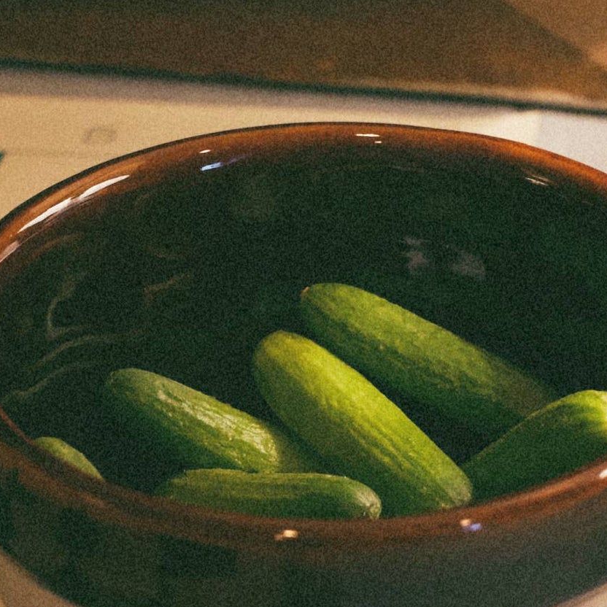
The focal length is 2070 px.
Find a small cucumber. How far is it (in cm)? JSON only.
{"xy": [422, 360], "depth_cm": 46.8}
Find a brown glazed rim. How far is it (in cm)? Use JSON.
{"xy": [322, 532], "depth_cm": 37.6}
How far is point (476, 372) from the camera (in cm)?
46.7
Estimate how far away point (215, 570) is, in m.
0.380
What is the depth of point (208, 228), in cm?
48.8
